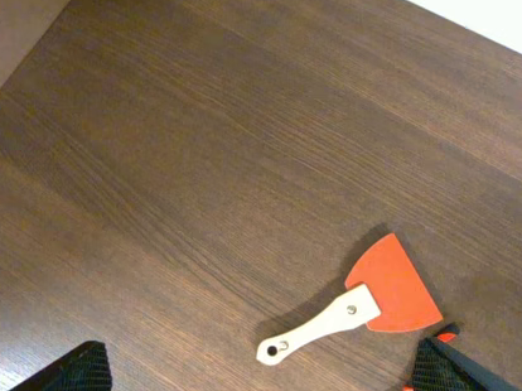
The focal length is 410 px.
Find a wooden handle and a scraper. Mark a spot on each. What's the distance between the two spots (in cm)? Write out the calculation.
Wooden handle: pixel (352, 310), depth ≈ 41.4 cm
Scraper: pixel (387, 302), depth ≈ 41.5 cm
Offset in the image plane ≈ 3.7 cm
Depth offset = 41.5 - 41.4 = 0.1 cm
Total distance = √(offset in the image plane² + depth offset²) = √(3.7² + 0.1²) = 3.7 cm
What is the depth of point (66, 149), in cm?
47.5
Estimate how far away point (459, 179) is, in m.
0.453
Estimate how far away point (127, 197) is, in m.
0.459
